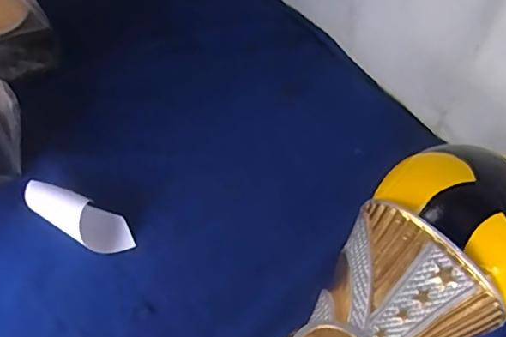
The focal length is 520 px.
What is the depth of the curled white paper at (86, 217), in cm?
58.3
